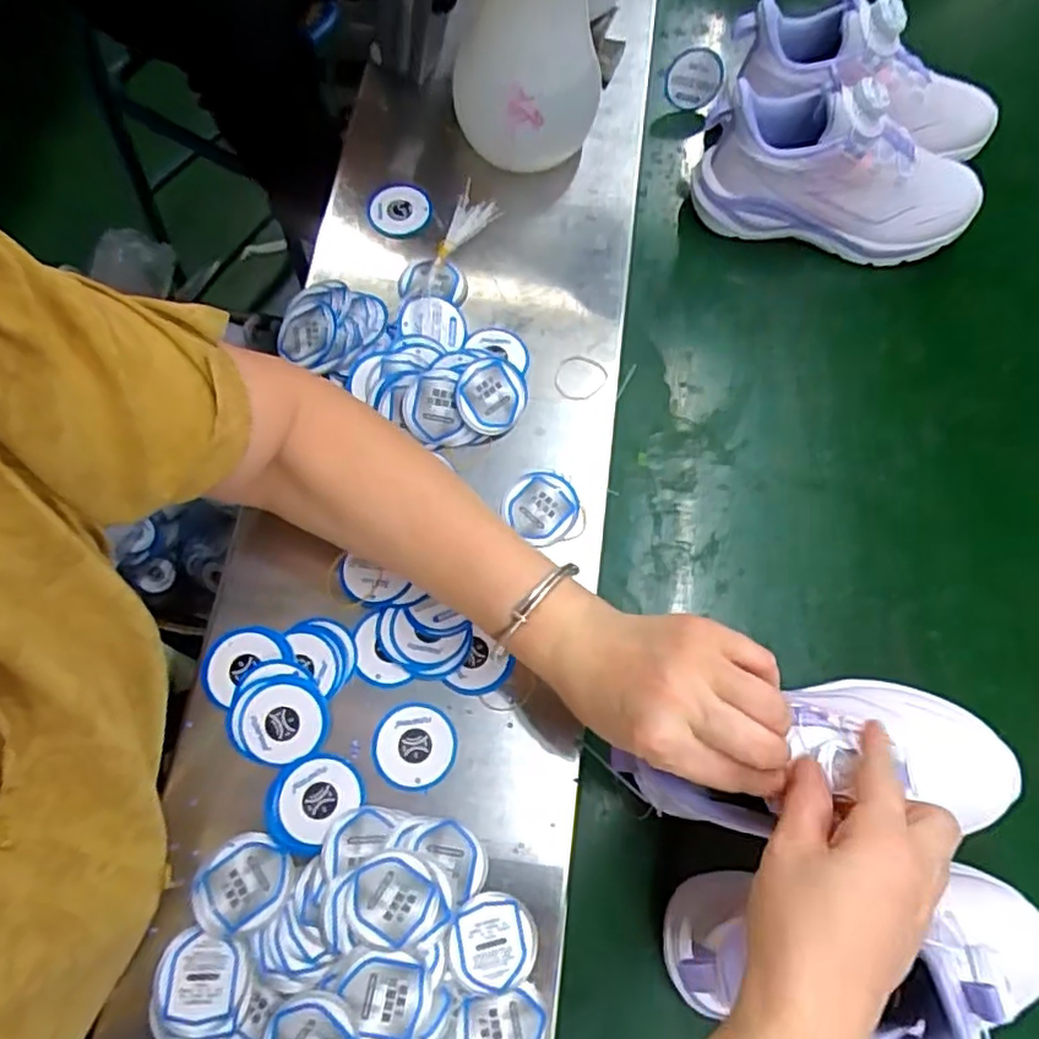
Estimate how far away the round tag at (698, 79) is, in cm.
60.0
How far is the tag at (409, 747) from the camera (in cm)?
41.9
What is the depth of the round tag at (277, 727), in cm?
41.1
